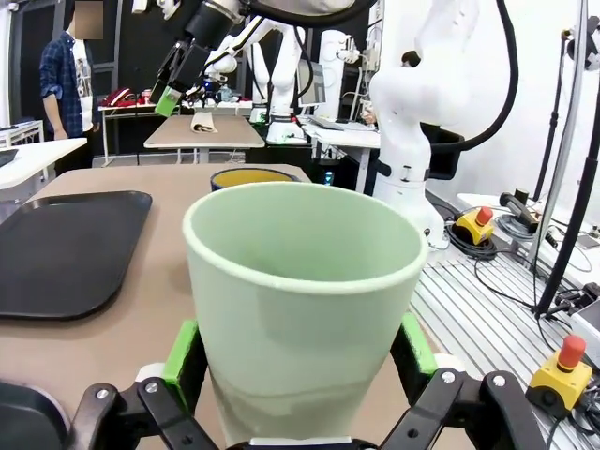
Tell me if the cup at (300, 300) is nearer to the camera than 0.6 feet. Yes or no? Yes
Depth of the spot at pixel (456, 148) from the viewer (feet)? 2.3 feet
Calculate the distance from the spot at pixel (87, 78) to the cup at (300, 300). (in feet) 7.8 feet
